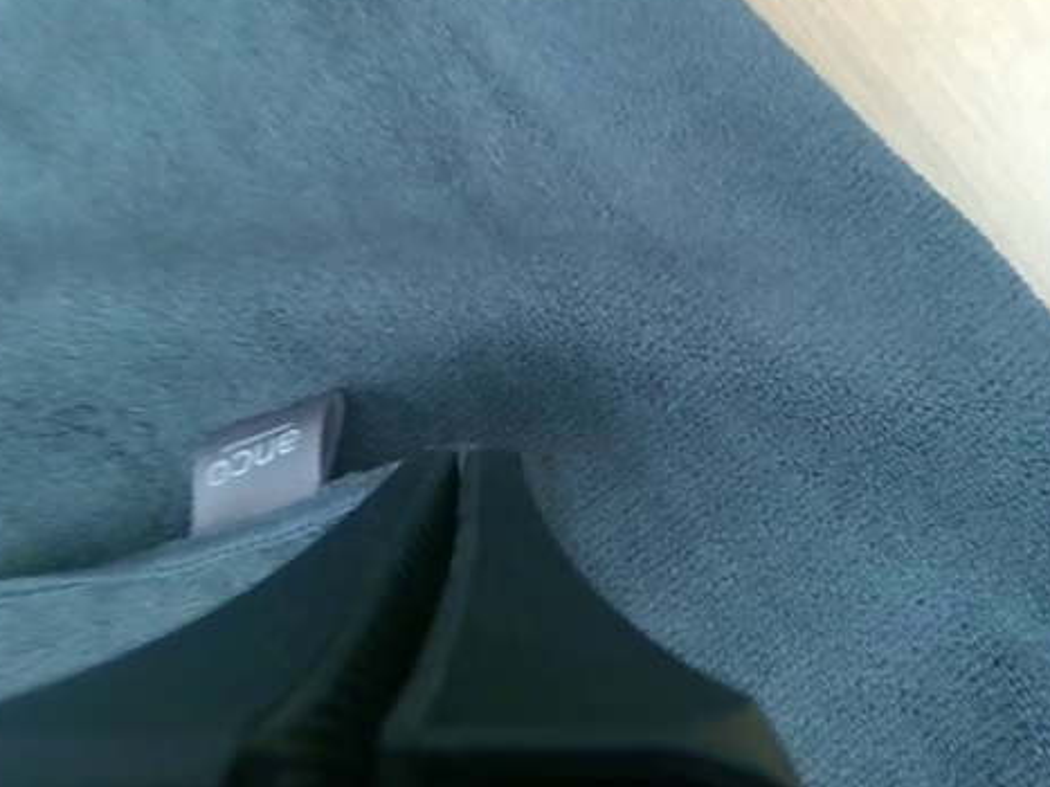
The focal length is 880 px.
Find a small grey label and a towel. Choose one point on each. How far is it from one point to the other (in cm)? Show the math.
Small grey label: at (268, 462), depth ≈ 17.0 cm
Towel: at (365, 102), depth ≈ 18.7 cm
Difference across the image ≈ 7.5 cm
Depth difference = 18.7 - 17.0 = 1.7 cm
Total distance = √(difference across the image² + depth difference²) = √(7.5² + 1.7²) = 7.7 cm
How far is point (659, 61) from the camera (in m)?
0.180
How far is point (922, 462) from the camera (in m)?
0.167
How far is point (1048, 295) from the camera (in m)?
0.170
